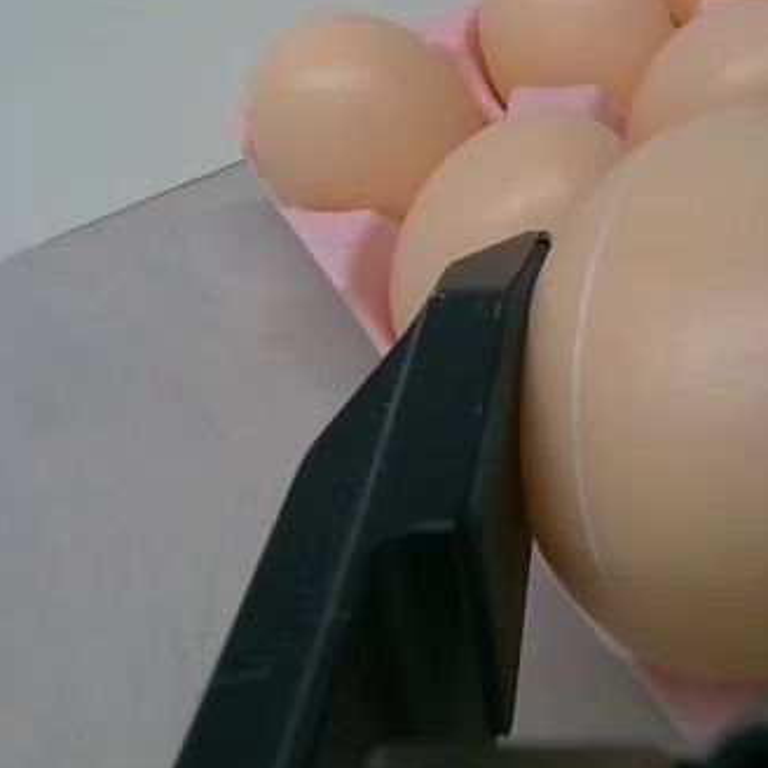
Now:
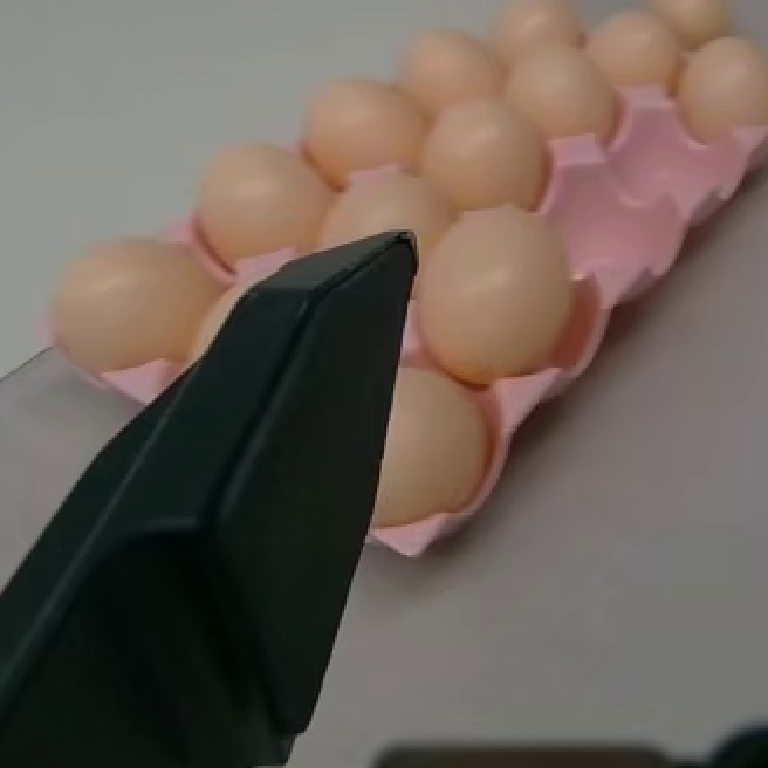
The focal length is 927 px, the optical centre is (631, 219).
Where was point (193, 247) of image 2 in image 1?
[460, 56]
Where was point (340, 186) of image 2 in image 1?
[682, 15]
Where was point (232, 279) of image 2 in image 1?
[501, 114]
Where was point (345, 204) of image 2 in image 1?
[695, 37]
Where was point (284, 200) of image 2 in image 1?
[603, 15]
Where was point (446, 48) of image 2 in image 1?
out of view
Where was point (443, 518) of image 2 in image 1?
hidden
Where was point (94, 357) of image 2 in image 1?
[288, 182]
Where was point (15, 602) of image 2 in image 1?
on the gripper
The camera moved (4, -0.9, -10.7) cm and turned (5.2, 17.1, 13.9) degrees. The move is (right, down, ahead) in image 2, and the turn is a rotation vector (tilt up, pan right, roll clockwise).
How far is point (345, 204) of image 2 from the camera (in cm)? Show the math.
Same point in image 1: (695, 37)
Lens distortion: small
Corrected for the turn = (695, 37) rotated by (-5.2, -17.1, -13.9) degrees = (381, 143)
Parallax in y = 143 - 204 = -61 px
Pixels from centre = 143 - 219 = -76 px
Depth = (focal length * move down - pixels from centre * move ahead) / parallax = (927 * (-0.9) - (-76) * (-10.7)) / (-61) = (-834.3 - 813.2) / (-61) = -1647.5 / (-61) = 27.0 cm
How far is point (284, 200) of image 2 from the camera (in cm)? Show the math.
Same point in image 1: (603, 15)
Lens distortion: small
Corrected for the turn = (603, 15) rotated by (-5.2, -17.1, -13.9) degrees = (279, 139)
Parallax in y = 139 - 200 = -61 px
Pixels from centre = 139 - 219 = -80 px
Depth = (focal length * move down - pixels from centre * move ahead) / parallax = (927 * (-0.9) - (-80) * (-10.7)) / (-61) = (-834.3 - 856) / (-61) = -1690.3 / (-61) = 27.7 cm
